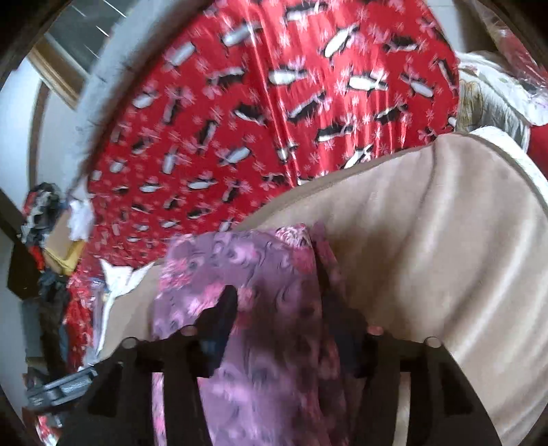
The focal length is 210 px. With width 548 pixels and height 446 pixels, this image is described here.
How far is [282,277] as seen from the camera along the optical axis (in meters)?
0.15

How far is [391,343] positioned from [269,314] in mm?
89

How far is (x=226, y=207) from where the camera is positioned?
1.157 feet

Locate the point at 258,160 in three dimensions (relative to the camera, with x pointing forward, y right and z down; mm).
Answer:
(278, -27, -102)

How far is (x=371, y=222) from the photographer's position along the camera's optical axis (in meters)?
0.17

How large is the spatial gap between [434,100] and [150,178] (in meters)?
0.45

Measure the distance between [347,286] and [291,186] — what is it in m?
0.19

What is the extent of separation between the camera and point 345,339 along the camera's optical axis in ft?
0.25

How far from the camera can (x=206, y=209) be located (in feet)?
1.17

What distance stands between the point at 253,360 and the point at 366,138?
273mm

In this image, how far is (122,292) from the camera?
52.2 centimetres

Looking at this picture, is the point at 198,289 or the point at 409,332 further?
the point at 198,289

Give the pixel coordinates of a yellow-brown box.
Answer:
(64,254)

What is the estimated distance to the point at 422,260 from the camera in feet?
0.42

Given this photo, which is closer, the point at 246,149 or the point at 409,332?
the point at 409,332

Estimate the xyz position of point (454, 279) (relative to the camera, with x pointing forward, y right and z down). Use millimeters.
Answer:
(105, 123, 31)

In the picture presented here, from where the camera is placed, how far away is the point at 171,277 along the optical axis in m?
0.20

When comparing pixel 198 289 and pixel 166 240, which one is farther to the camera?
pixel 166 240
